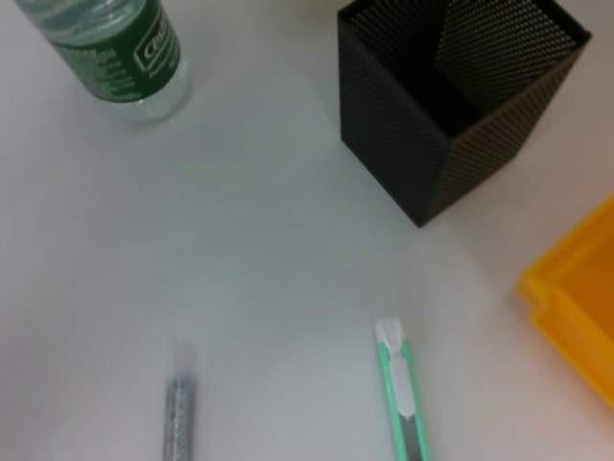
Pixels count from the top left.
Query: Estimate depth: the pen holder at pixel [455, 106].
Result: About 32.8 centimetres
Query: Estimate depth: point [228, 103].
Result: About 34.7 centimetres
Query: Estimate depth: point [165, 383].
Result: About 30.0 centimetres
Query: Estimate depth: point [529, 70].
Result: About 27.0 centimetres
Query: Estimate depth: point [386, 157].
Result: About 29.0 centimetres
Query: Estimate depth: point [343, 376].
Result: About 29.5 centimetres
